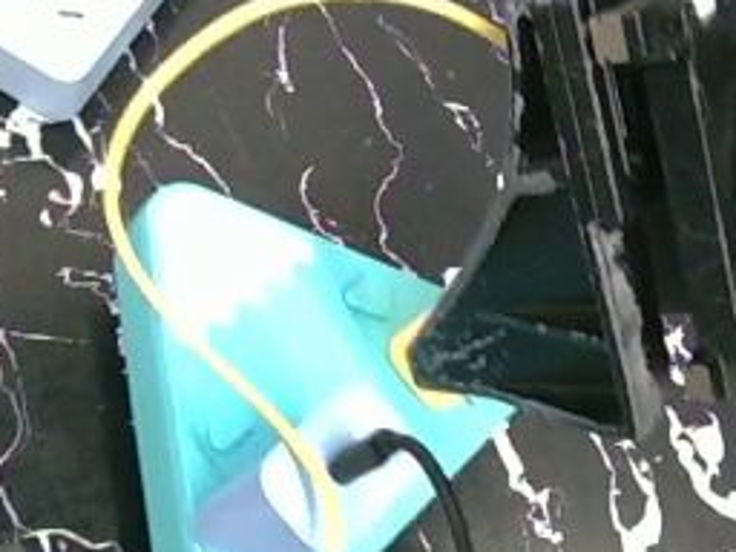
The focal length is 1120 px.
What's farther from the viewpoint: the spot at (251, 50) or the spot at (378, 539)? the spot at (251, 50)
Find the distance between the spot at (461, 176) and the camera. approx. 420 mm
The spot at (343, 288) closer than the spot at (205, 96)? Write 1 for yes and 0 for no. 1
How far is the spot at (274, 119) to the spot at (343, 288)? approx. 95 mm
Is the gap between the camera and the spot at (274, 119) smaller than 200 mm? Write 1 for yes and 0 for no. 0
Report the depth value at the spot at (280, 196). approx. 391 mm
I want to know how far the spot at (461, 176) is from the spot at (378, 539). approx. 165 mm
